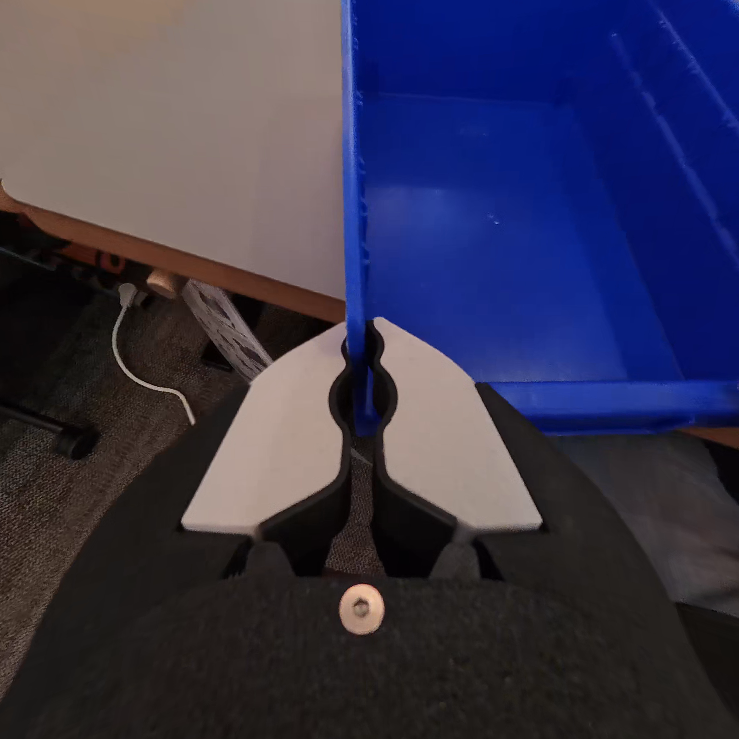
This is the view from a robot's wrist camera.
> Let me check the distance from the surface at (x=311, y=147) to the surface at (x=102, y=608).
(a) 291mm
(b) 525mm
(a) 291mm
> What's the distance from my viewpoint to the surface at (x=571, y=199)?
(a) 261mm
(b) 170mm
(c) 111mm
(a) 261mm
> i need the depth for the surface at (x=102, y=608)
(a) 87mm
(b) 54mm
(b) 54mm
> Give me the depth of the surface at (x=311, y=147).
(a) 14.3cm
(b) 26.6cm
(b) 26.6cm
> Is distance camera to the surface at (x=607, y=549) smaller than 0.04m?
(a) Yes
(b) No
(b) No
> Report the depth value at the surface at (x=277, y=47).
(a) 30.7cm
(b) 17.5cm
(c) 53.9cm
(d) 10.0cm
(a) 30.7cm
